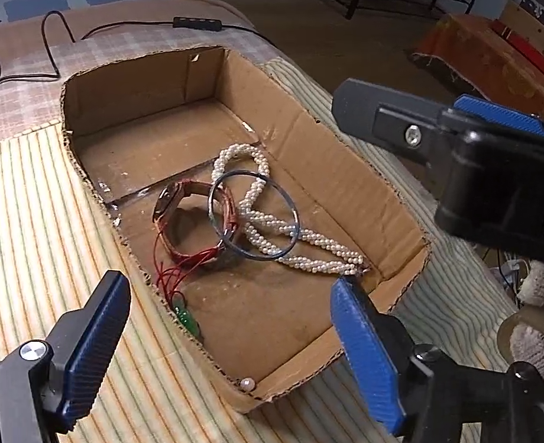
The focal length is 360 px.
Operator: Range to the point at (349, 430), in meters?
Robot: 0.210
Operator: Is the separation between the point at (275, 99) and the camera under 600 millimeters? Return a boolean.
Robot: true
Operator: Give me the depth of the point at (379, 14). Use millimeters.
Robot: 1815
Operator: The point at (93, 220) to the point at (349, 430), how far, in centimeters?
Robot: 23.2
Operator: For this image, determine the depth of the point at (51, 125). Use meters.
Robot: 0.280
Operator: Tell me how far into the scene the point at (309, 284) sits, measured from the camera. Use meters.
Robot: 0.259
